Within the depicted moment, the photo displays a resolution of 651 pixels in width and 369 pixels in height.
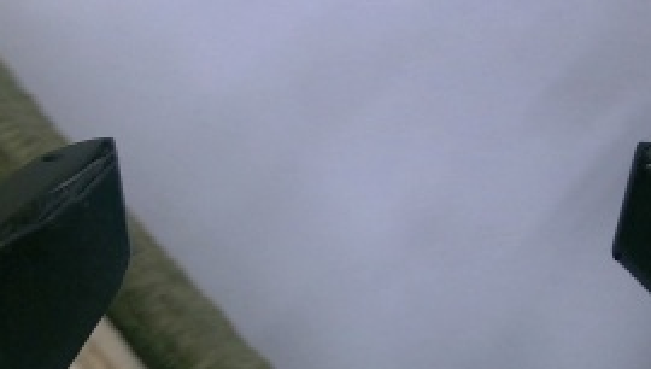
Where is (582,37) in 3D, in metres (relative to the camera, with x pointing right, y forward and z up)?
(0.139, 0.278, 0.080)

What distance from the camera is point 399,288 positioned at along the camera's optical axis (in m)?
0.24

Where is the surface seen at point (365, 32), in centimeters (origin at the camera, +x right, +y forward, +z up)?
(2.1, 27.3, 8.0)

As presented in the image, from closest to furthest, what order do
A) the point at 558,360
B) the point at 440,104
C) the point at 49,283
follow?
1. the point at 49,283
2. the point at 558,360
3. the point at 440,104

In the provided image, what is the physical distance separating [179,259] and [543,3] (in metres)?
0.23

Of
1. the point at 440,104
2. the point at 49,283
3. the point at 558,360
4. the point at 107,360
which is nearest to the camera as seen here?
the point at 49,283

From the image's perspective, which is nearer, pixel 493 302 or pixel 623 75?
pixel 493 302

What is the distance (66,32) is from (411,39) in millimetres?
176

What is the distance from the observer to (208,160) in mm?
249

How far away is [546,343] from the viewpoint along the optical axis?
232 millimetres

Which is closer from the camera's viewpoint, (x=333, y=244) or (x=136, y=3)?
(x=333, y=244)

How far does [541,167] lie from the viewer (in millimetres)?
256

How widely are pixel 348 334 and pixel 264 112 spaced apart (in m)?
0.11

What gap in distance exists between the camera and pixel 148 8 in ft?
0.89

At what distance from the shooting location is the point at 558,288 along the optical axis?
0.24 metres

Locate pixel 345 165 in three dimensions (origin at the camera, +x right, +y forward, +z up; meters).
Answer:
(0.010, 0.251, 0.009)

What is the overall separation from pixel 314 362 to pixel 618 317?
0.14 m

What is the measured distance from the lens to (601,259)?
9.59 inches

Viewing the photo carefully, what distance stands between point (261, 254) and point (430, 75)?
12.4 centimetres

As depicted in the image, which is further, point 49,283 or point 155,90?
point 155,90

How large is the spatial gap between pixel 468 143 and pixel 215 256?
133 millimetres

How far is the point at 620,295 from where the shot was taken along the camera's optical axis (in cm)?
23.9

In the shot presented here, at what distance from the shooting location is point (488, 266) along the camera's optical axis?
241 mm
